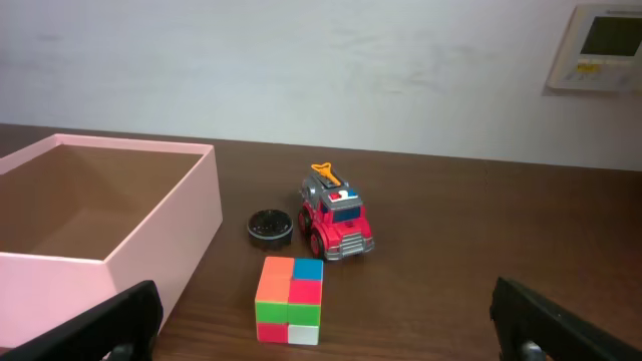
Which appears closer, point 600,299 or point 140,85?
point 600,299

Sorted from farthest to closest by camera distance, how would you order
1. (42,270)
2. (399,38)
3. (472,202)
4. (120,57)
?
1. (120,57)
2. (399,38)
3. (472,202)
4. (42,270)

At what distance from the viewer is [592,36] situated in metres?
0.491

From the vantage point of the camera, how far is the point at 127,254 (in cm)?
22.1

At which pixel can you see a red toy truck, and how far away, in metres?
(334, 214), 0.338 metres

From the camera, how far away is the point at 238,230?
0.396 m

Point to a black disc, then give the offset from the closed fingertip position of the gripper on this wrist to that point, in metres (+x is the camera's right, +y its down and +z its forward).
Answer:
(269, 227), offset (-0.055, 0.020, 0.278)

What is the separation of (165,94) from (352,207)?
0.468m

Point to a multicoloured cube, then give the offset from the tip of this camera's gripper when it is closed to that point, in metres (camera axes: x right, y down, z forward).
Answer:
(289, 299), offset (-0.022, 0.057, 0.154)

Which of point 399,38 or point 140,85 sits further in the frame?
point 140,85

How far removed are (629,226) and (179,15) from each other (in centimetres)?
75.4

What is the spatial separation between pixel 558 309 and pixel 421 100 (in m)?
0.551

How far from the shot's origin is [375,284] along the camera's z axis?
32.9 centimetres

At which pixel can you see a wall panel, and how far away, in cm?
[596, 49], 49.9 cm

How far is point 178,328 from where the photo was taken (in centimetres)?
27.4

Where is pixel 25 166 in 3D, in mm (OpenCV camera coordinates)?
(-304, -13, 335)

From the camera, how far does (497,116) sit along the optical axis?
58.0 cm

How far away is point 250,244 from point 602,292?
0.377 metres

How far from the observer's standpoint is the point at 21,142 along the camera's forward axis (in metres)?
0.586

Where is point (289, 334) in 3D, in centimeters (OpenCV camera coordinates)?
(-2.3, 12.6, 26.3)

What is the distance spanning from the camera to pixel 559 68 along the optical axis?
520 mm
